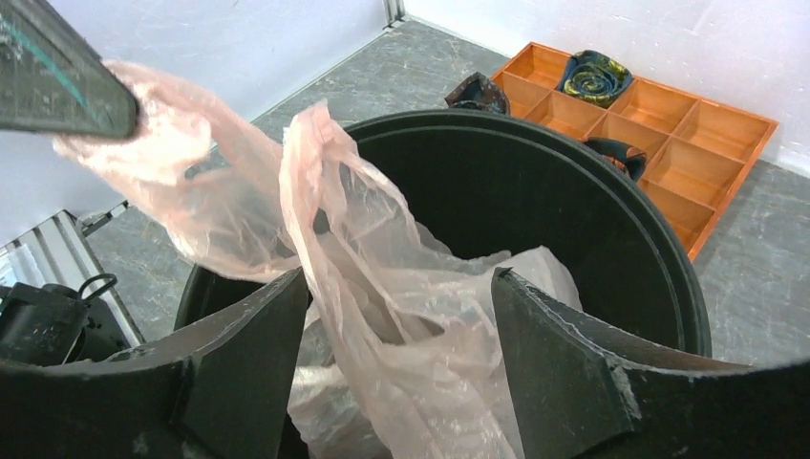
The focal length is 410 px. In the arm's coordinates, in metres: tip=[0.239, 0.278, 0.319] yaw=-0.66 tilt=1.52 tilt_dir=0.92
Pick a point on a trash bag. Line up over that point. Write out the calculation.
Trash bag: at (439, 386)
Spot straight below the gripper: (412, 327)
Error right in the image ≈ 0.010 m
Error up in the image ≈ -0.024 m
Image right, in the arm's axes = (cos(yaw), sin(yaw)) = (cos(-0.66), sin(-0.66)) = (0.790, -0.613)
Image up, in the arm's axes = (-sin(yaw), cos(yaw)) = (0.613, 0.790)
Move = error right * image right + error up * image up = 0.010 * (0.790, -0.613) + (-0.024) * (0.613, 0.790) = (-0.007, -0.025) m
Goal = tip + move = (0.239, 0.278) + (-0.007, -0.025) = (0.232, 0.253) m
Length of the move = sqrt((-0.007)^2 + (-0.025)^2) = 0.026 m
Already lined up (within 0.02 m)? 0.026 >= 0.02, so no
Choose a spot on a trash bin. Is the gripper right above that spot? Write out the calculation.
Trash bin: at (507, 186)
Spot straight below the gripper: (412, 327)
Error right in the image ≈ 0.060 m
Error up in the image ≈ 0.107 m
Image right, in the arm's axes = (cos(yaw), sin(yaw)) = (cos(-0.66), sin(-0.66)) = (0.790, -0.613)
Image up, in the arm's axes = (-sin(yaw), cos(yaw)) = (0.613, 0.790)
Move = error right * image right + error up * image up = 0.060 * (0.790, -0.613) + 0.107 * (0.613, 0.790) = (0.113, 0.048) m
Goal = tip + move = (0.239, 0.278) + (0.113, 0.048) = (0.352, 0.326) m
Length of the move = sqrt(0.113^2 + 0.048^2) = 0.123 m
Lined up (within 0.02 m)? 0.123 >= 0.02, so no
